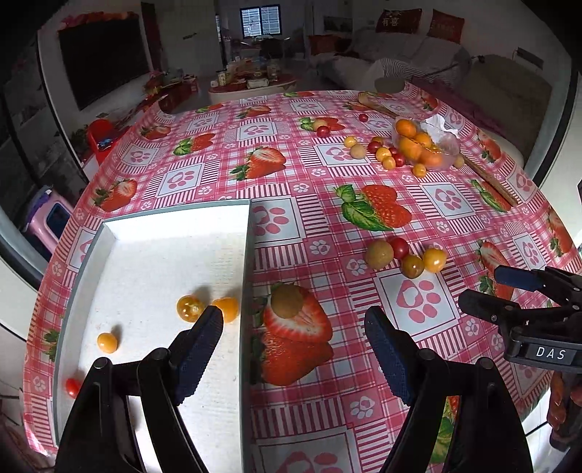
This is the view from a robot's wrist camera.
need distance the white tray @ (x=175, y=226) to pixel (x=451, y=245)
Report lengths in m.
about 0.318 meters
Which of these two is further from the camera: pixel (x=340, y=71), pixel (x=451, y=245)?
pixel (x=340, y=71)
Need depth of pixel (x=363, y=202) from the camera. Report lengths in m.
about 0.256 meters
Of the white tray @ (x=175, y=226) and pixel (x=190, y=176), which lies nearer to the camera?
the white tray @ (x=175, y=226)
What's the z-distance of pixel (x=415, y=131) from the camera? Report lengths in m.
about 0.296 meters
